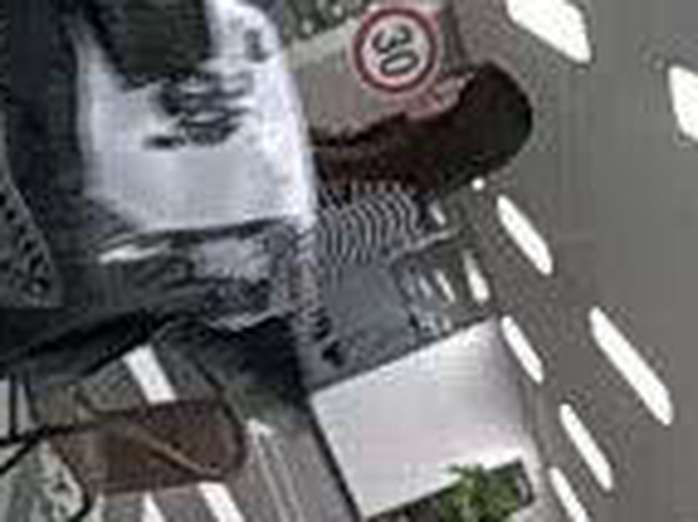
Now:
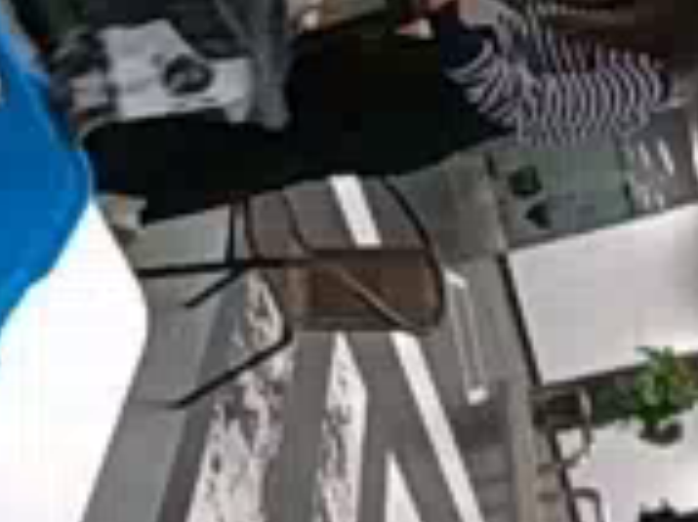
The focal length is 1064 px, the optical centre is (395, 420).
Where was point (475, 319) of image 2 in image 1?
[287, 466]
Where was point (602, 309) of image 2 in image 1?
[409, 438]
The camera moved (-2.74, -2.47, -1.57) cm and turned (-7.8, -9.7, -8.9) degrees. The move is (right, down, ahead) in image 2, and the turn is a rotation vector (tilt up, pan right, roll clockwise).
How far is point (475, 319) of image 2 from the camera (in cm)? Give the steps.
Same point in image 1: (287, 466)
Lens distortion: small
Corrected for the turn = (287, 466) rotated by (7.8, 9.7, 8.9) degrees = (473, 318)
Disparity in x = 473 − 475 = -2 px, too small to triangulate
Estimated depth ≈ 762.4 cm
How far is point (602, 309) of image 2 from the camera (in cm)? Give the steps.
Same point in image 1: (409, 438)
Lens distortion: small
Corrected for the turn = (409, 438) rotated by (7.8, 9.7, 8.9) degrees = (600, 308)
Disparity in x = 600 − 602 = -2 px, too small to triangulate
Estimated depth ≈ 748.1 cm
